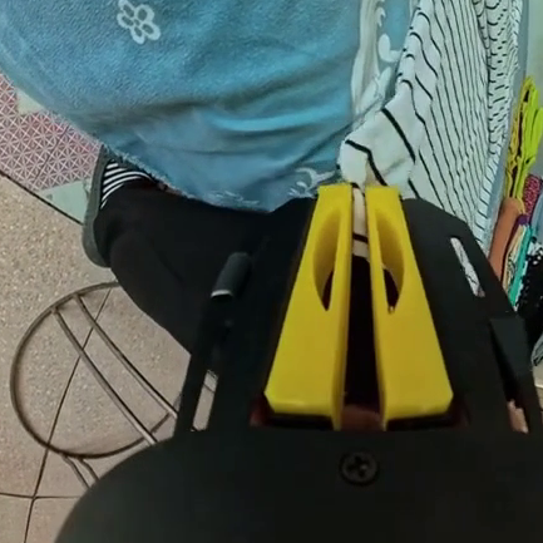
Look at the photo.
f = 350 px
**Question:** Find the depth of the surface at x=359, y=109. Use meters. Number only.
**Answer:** 0.258

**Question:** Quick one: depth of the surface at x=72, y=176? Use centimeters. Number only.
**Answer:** 88.8

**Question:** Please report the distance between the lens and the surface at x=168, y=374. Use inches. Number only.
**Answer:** 55.7

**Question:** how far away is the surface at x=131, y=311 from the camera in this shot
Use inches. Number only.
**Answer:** 47.1

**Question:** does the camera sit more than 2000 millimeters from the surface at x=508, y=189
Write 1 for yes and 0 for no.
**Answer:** 0

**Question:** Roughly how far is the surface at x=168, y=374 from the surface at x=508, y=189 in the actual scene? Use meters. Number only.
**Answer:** 1.808

